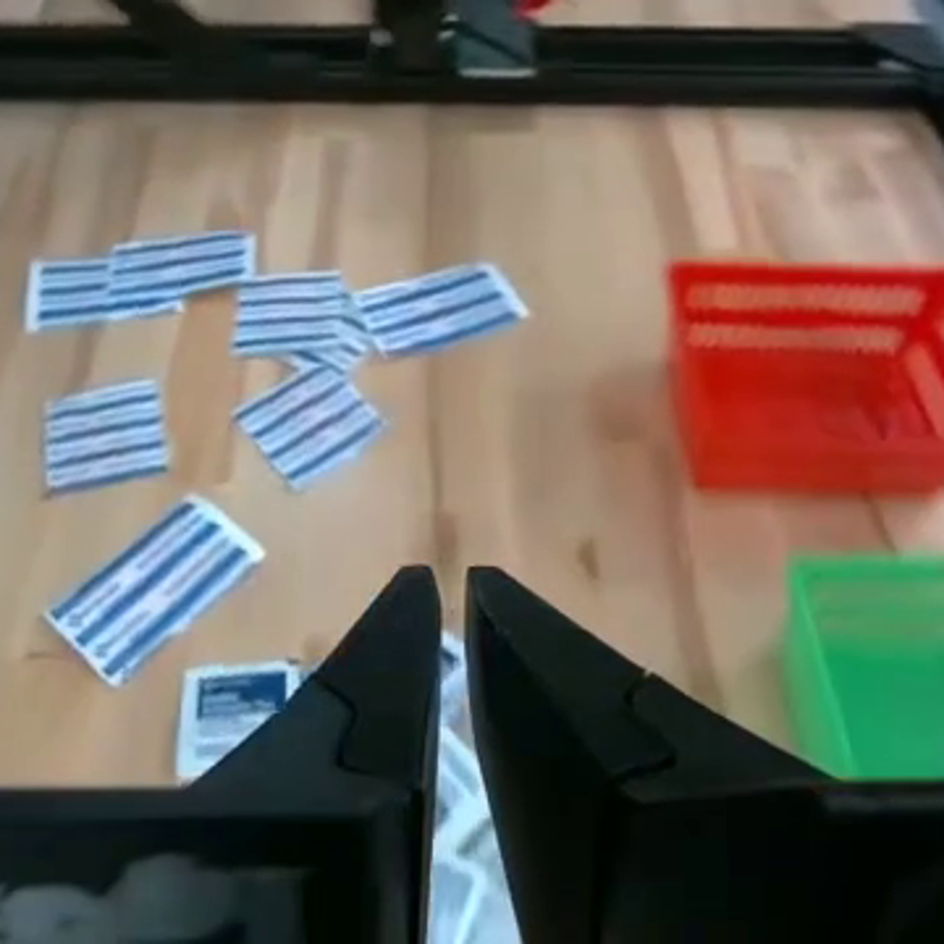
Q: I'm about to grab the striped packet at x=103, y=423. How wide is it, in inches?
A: About 2.3 in, judging by the image.
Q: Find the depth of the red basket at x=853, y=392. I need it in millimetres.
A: About 458 mm.
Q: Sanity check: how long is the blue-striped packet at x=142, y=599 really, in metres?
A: Probably 0.088 m.
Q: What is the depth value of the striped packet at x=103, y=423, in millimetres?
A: Looks like 446 mm.
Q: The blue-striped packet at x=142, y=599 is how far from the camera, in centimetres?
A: I'd estimate 38.8 cm.
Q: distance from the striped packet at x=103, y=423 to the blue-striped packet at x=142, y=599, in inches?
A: About 4.2 in.
